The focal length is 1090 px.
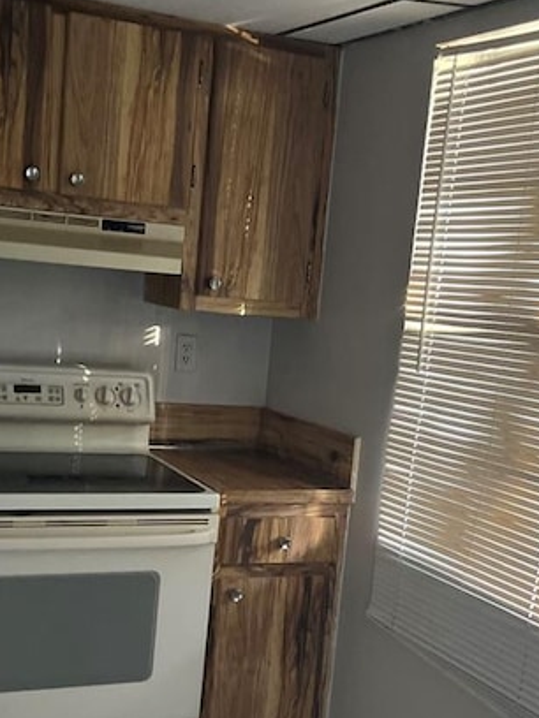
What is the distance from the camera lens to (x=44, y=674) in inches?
108

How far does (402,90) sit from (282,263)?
60 cm

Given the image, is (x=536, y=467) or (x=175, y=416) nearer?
(x=536, y=467)

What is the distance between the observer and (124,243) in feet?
9.92

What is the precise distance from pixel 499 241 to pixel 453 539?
72cm

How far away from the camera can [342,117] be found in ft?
10.9

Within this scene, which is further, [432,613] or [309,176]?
[309,176]

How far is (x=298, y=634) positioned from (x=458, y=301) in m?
1.08

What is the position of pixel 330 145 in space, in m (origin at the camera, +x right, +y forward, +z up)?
(0.18, 3.35, 0.63)

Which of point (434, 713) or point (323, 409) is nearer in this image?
point (434, 713)

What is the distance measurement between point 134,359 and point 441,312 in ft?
3.51

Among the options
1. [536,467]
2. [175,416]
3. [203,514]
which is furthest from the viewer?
[175,416]

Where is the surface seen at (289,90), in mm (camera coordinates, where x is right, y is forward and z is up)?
(58, 3275, 775)

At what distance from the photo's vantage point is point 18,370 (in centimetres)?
310

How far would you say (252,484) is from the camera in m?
3.04

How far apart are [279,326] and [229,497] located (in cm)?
86

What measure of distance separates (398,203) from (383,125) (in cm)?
25

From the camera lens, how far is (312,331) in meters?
3.43

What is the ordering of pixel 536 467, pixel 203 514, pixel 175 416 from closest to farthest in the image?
pixel 536 467
pixel 203 514
pixel 175 416

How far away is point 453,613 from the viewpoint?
2.66 metres

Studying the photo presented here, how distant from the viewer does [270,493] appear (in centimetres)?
300

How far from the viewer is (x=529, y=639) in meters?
2.39

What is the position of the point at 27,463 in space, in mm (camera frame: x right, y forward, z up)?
(-667, 2991, -290)
